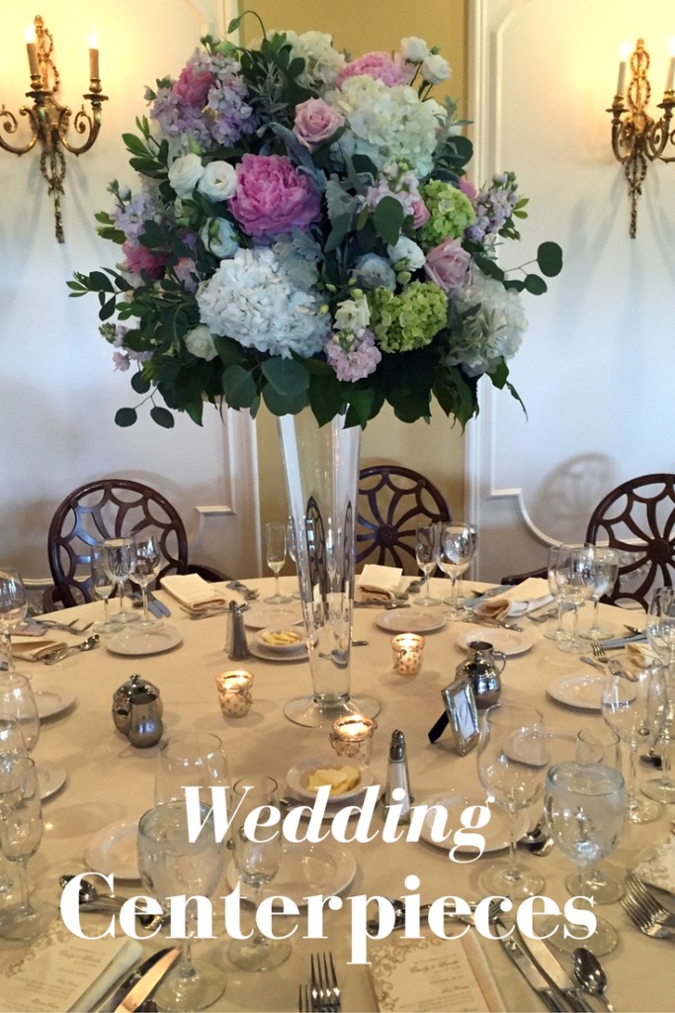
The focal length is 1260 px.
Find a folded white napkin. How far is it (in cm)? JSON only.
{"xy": [516, 599], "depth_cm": 237.6}
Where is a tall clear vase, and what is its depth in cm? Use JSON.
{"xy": [324, 557], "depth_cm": 182.9}
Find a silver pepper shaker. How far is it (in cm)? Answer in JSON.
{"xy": [397, 777], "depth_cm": 161.3}
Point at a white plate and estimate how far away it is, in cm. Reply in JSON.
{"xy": [305, 873], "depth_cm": 149.3}
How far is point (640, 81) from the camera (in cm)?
307.1
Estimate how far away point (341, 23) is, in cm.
307.1
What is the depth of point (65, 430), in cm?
323.4
